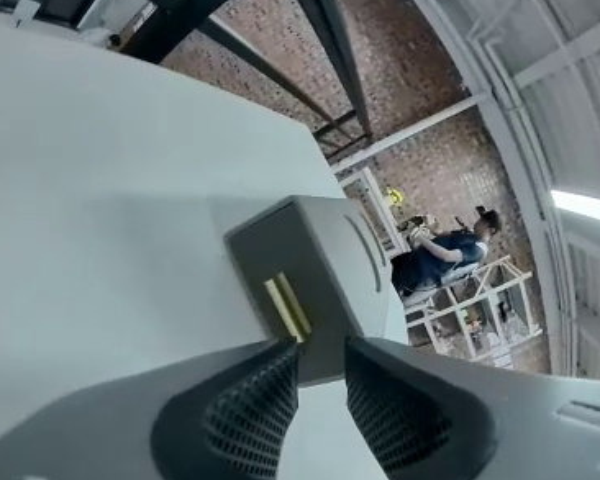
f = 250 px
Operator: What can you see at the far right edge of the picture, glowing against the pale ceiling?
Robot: A bright light
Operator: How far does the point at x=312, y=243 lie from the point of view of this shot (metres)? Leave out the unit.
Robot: 0.15
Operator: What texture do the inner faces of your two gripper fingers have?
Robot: They are covered in a grid of small raised or recessed shapes.
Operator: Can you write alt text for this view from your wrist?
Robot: A tilted wide-angle view of a gripper reaching towards a grey box-shaped object on a pale surface, with someone seated in the background.
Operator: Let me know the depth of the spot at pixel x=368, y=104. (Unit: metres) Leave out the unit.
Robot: 2.75
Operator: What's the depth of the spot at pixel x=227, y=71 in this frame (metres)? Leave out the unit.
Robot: 3.15
